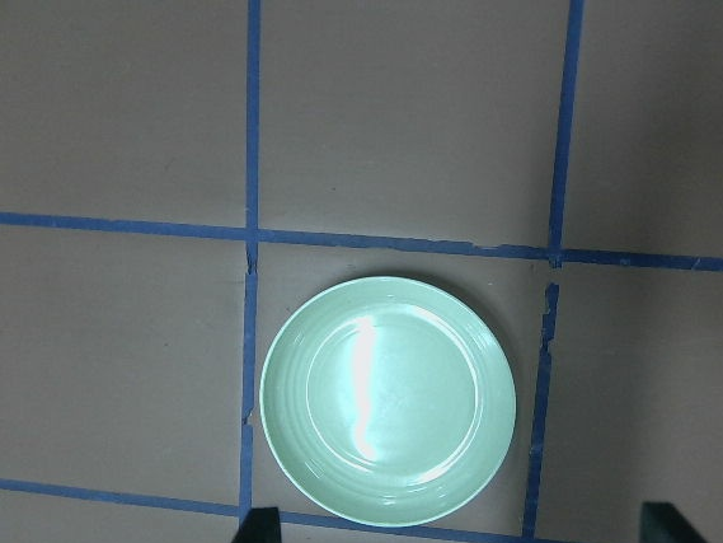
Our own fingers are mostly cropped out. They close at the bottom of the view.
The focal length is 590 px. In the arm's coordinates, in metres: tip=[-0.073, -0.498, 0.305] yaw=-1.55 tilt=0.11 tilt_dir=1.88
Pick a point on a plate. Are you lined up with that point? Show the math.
Plate: pixel (388, 401)
Where the gripper would land: (465, 327)
Error right in the image ≈ -0.063 m
Error up in the image ≈ -0.063 m
Image right, in the arm's axes = (cos(yaw), sin(yaw)) = (cos(-1.55), sin(-1.55)) = (0.021, -1.000)
Image up, in the arm's axes = (-sin(yaw), cos(yaw)) = (1.000, 0.021)
Move = error right · image right + error up · image up = -0.063 · (0.021, -1.000) + (-0.063) · (1.000, 0.021) = (-0.064, 0.062) m
New position = tip + move = (-0.073, -0.498) + (-0.064, 0.062) = (-0.137, -0.436) m
Length of the move = √((-0.064)² + 0.062²) = 0.089 m
Lined up (within 0.02 m)? 0.089 ≥ 0.02, so no
